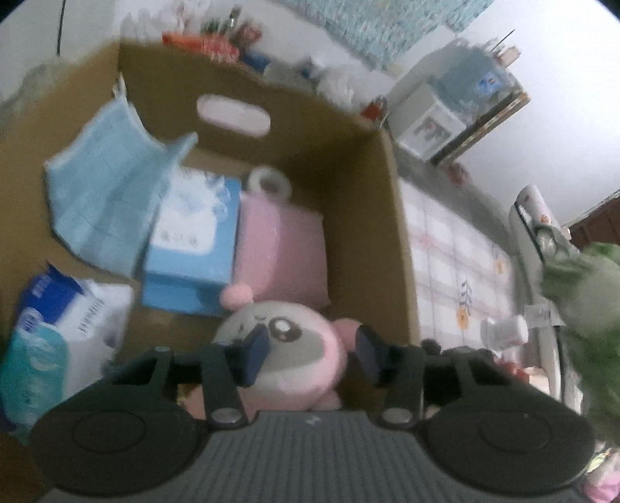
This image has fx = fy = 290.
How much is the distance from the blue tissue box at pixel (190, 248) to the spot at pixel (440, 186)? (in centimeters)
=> 163.9 centimetres
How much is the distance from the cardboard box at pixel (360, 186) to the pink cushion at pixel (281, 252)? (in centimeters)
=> 9.8 centimetres
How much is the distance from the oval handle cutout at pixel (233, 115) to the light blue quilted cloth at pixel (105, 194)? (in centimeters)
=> 14.3 centimetres
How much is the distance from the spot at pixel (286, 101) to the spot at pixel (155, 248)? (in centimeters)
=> 17.7 centimetres
